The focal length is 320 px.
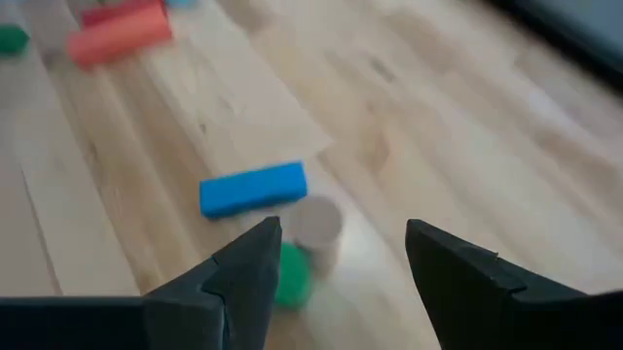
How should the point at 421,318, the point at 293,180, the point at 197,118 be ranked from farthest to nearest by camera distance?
1. the point at 197,118
2. the point at 293,180
3. the point at 421,318

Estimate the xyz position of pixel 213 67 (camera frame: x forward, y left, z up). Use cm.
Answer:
(29.9, 9.7, 10.4)

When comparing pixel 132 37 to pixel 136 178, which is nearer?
pixel 136 178

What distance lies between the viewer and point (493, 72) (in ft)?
0.943

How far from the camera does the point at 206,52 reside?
1.011 feet

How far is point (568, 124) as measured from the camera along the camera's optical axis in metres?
0.260

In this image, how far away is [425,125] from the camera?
0.865ft

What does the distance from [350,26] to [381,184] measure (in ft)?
0.581

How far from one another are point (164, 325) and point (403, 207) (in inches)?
8.24

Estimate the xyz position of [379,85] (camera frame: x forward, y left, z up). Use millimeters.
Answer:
(284, -57, 83)

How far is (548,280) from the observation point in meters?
0.063

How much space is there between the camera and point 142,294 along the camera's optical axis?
0.687 ft

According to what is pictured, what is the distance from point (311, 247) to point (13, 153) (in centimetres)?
27.5

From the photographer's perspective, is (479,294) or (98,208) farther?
(98,208)

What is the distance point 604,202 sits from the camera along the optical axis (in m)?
0.229

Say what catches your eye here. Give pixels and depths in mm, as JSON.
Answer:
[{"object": "blue bar", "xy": [254, 188], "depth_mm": 227}, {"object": "tan cylinder", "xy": [316, 226], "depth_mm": 169}]

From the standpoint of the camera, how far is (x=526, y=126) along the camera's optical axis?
26.1 centimetres

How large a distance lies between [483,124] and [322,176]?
14.3cm
